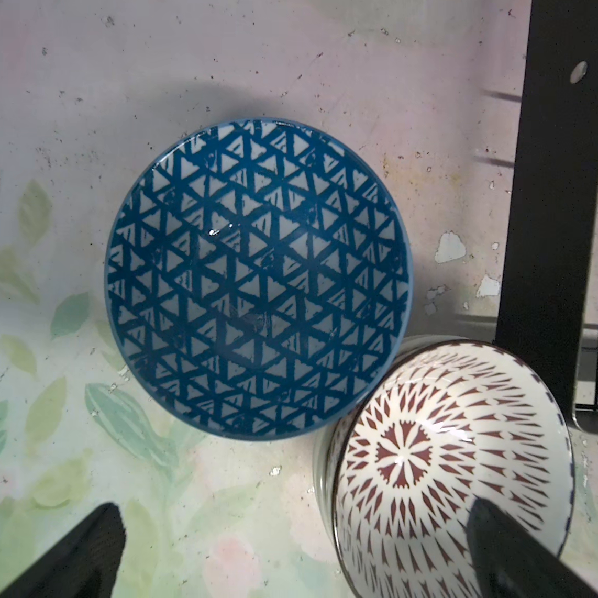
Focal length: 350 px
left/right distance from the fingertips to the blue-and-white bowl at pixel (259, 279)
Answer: left 1.8 centimeters
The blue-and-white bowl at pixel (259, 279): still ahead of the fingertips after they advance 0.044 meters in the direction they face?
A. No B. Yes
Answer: B
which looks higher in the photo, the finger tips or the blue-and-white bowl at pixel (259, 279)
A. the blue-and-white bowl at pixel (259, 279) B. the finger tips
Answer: A
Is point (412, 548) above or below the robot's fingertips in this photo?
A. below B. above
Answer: A
